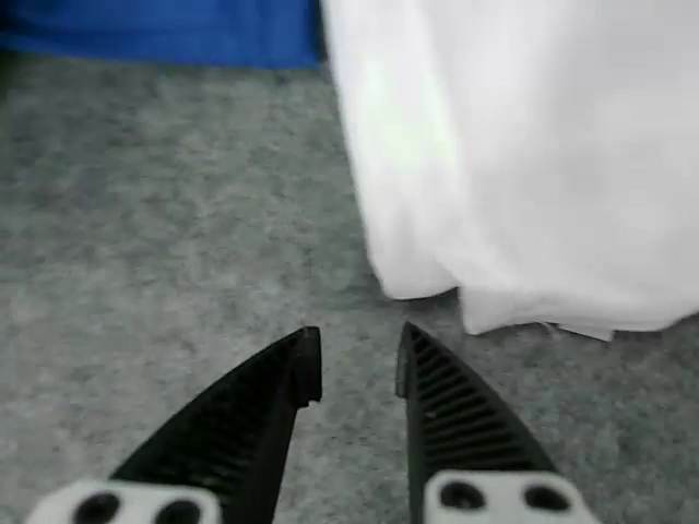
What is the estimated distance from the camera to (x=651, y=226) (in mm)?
133

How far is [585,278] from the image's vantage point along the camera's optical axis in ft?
0.446

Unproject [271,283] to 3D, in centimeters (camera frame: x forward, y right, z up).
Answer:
(14.6, -1.9, -0.7)

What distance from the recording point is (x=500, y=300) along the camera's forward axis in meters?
0.141

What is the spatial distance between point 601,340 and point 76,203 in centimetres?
15.6

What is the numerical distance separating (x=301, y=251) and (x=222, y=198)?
0.090ft

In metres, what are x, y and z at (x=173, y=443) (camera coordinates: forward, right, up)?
(0.088, -0.029, -0.033)

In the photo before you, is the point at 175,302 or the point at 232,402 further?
the point at 175,302

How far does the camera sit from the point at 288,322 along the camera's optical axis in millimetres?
148

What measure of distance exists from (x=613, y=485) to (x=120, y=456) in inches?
6.10

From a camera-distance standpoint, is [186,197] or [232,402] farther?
[186,197]

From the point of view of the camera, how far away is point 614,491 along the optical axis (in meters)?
0.150

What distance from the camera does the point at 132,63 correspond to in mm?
137

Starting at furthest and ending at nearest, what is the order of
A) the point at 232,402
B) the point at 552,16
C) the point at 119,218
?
the point at 119,218, the point at 552,16, the point at 232,402

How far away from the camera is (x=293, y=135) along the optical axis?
0.136m

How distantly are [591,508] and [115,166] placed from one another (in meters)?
0.175

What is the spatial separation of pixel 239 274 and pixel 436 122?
0.070 m

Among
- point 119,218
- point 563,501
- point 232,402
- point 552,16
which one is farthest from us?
point 119,218

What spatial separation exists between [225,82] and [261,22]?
1.9 centimetres

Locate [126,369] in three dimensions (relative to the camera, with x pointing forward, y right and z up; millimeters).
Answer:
(157, -66, -35)

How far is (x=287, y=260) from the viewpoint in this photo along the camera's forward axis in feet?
0.472

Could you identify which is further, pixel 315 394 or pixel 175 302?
pixel 175 302

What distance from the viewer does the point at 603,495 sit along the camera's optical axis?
0.494 feet
